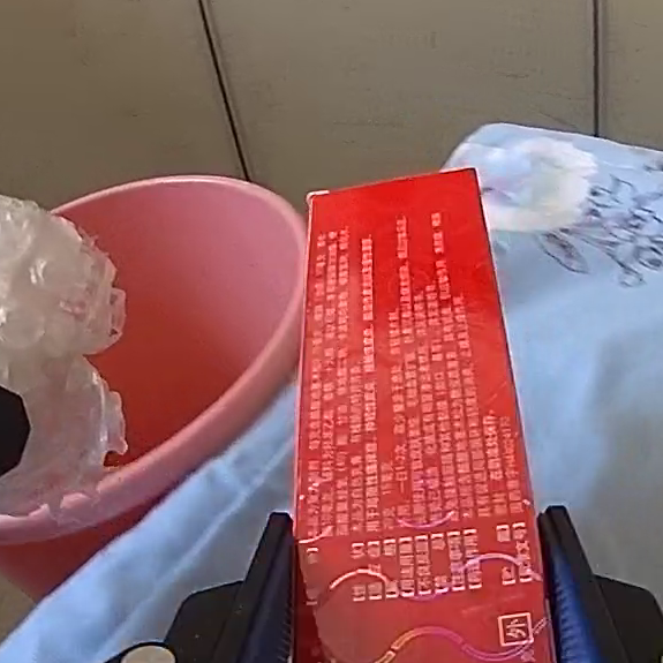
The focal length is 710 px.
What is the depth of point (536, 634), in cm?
9.6
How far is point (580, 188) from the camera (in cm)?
30.1
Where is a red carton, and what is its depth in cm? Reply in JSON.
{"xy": [423, 655], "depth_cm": 9.7}
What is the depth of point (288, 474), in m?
0.218
